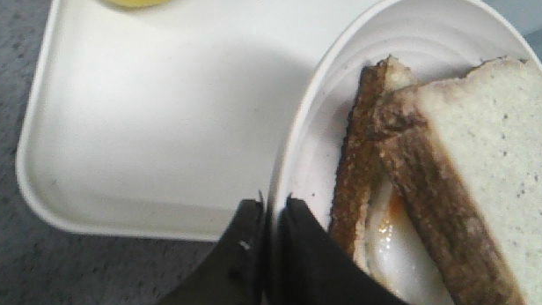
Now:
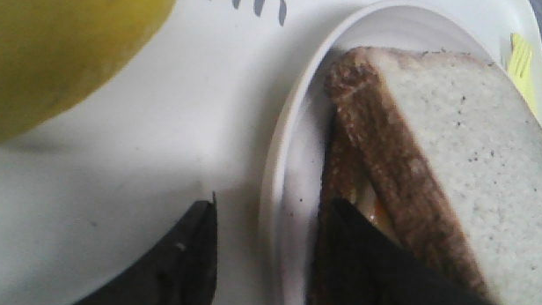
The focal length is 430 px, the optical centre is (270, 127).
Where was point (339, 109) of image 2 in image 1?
moved
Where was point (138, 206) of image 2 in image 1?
[187, 59]
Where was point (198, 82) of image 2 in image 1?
[215, 16]
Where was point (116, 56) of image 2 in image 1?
out of view
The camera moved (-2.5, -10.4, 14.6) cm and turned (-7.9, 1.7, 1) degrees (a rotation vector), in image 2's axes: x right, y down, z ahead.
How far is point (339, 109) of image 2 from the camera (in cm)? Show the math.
Match in image 1: it moved, so can't triangulate
Depth ≈ 14.2 cm
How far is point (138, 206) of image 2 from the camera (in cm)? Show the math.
Match in image 1: (187, 59)
Lens distortion: small
Corrected for the turn = (187, 59) rotated by (7.9, -1.7, -1) degrees = (169, -3)
Shift in y = -3 - 206 = -209 px
Pixels from centre = -3 - 127 = -130 px
Depth = (focal length · move down - pixels from centre · move ahead) / shift = (430 · (-10.4) - (-130) · 14.6) / (-209) = (-4472 - (-1898)) / (-209) = -2574 / (-209) = 12.3 cm
